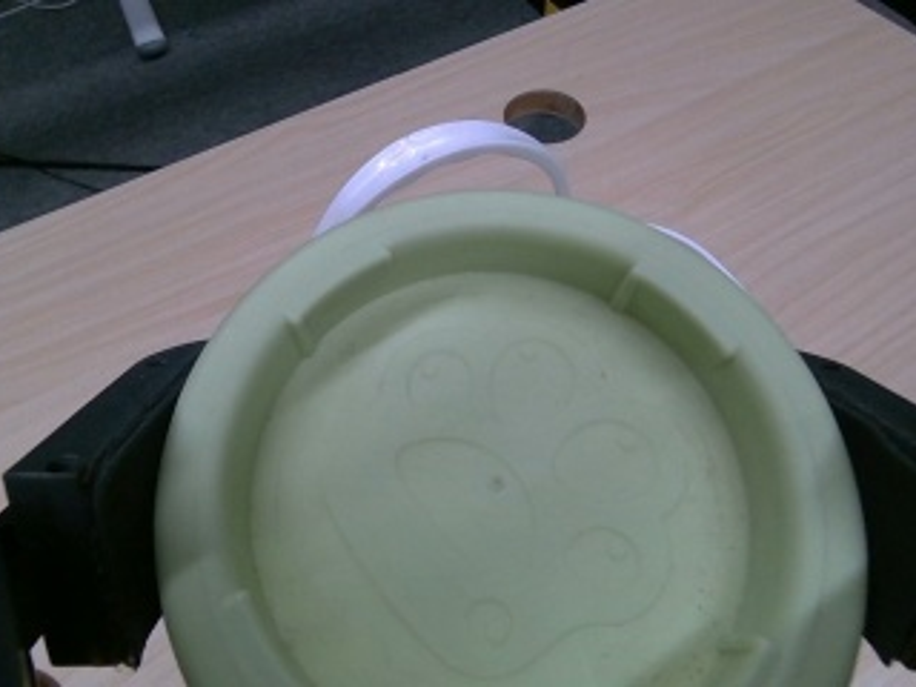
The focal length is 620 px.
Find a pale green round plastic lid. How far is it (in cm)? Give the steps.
Position in the image: (508, 485)
Endpoints: (170, 440), (840, 440)
Apparent span = 840 − 170 = 670 px
Real span ≈ 7.4 cm
Distance from the camera = focal length × real span / apparent span = 620 × 7.4 / 670 = 6.8 cm
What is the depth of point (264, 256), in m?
0.332
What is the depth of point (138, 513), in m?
0.067
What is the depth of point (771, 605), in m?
0.064
